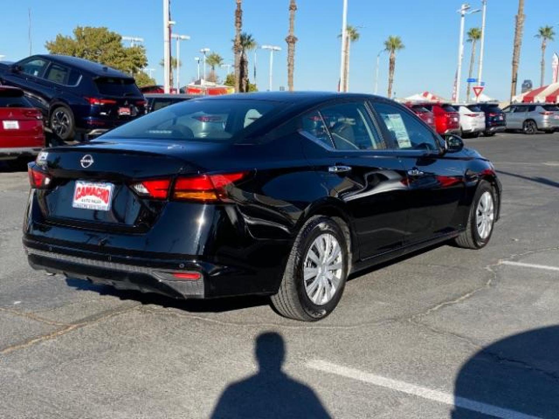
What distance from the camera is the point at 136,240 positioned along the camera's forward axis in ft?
13.4

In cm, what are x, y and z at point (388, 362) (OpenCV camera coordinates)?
(64, 90, 401)

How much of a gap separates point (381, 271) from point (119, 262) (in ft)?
9.18

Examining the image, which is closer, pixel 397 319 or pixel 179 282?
pixel 179 282

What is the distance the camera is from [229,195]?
160 inches

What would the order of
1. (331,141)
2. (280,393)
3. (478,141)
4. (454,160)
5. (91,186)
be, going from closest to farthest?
(280,393), (91,186), (331,141), (454,160), (478,141)

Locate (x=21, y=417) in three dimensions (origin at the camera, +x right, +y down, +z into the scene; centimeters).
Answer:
(-124, 100, 327)

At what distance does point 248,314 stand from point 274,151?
1.20 m

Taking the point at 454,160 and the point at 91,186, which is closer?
the point at 91,186

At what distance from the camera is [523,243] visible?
758 centimetres

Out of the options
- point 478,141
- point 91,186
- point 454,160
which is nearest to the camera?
point 91,186

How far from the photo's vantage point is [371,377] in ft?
12.4

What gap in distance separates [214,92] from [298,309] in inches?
1720

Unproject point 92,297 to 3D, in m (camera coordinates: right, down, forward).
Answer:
(-1.43, 0.68, 5.23)

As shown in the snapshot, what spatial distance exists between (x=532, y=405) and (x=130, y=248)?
2.39 metres

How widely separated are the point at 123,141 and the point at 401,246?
96.5 inches

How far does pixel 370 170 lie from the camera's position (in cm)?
523

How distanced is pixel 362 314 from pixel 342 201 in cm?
83

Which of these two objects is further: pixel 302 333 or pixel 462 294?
pixel 462 294

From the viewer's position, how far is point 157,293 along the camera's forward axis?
4250 mm

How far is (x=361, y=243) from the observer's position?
5.12m

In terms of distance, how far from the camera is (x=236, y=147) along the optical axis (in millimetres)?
4336

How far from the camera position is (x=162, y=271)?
4.02 meters
